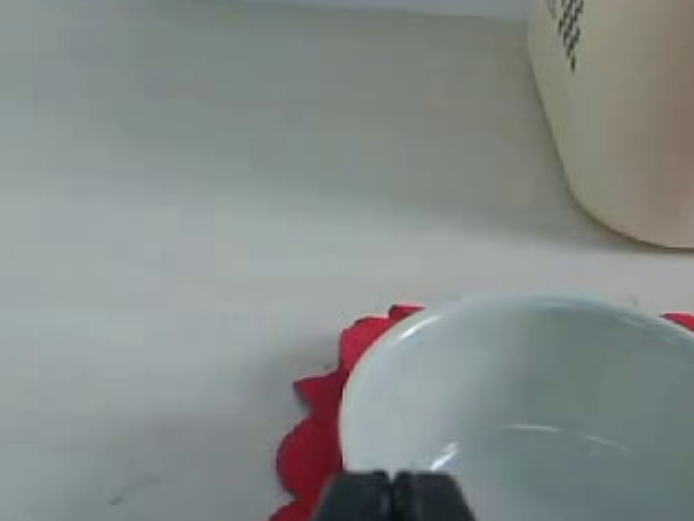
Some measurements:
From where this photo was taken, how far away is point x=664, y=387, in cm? Looks like 32.3 centimetres.
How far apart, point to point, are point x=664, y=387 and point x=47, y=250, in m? They're about 0.244 metres apart.
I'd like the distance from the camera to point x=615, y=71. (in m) 0.420 metres.
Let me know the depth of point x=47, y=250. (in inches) The camera is 17.1 inches from point x=47, y=250.
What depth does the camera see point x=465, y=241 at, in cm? Roughly 45.5 centimetres.
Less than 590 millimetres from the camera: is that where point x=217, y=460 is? Yep
